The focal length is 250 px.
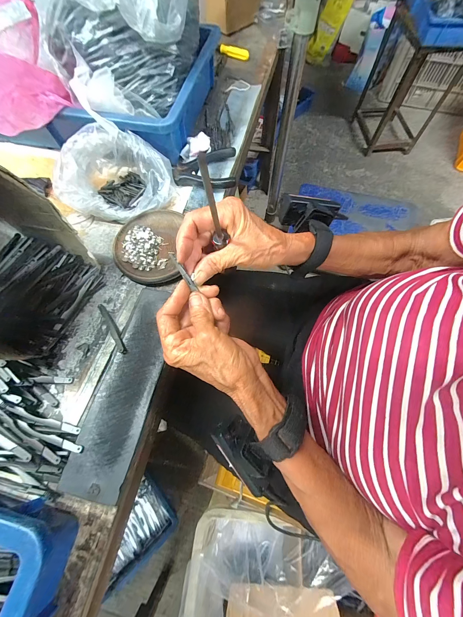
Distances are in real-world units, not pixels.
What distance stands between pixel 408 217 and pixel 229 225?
1101 millimetres

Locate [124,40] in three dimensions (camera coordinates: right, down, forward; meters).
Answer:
(-0.148, -0.371, 0.341)

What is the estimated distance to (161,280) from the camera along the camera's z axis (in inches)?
12.27

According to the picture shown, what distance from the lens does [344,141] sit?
4.590 ft

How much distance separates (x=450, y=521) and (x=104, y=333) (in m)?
0.346

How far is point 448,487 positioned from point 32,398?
36.9cm

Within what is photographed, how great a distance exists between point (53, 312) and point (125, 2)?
1.243ft

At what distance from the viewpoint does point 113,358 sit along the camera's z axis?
0.273m

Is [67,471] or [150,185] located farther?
[150,185]

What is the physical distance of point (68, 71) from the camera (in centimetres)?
36.5

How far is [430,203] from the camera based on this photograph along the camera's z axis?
1188 mm

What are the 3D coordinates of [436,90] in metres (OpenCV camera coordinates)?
(1.129, -1.203, 1.361)

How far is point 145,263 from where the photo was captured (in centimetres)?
32.5

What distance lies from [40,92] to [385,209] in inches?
44.60

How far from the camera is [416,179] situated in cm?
123.8

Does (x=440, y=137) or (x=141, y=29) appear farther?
(x=440, y=137)

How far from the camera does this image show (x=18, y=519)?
6.70 inches

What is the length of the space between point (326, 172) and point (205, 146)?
1.140m

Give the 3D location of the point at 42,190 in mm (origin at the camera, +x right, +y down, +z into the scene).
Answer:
(-296, -185, 386)

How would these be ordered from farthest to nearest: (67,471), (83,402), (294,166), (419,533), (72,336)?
(294,166), (72,336), (83,402), (67,471), (419,533)

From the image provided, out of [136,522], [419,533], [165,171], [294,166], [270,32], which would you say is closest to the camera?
[419,533]

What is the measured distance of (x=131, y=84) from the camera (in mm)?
364

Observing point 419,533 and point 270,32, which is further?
point 270,32
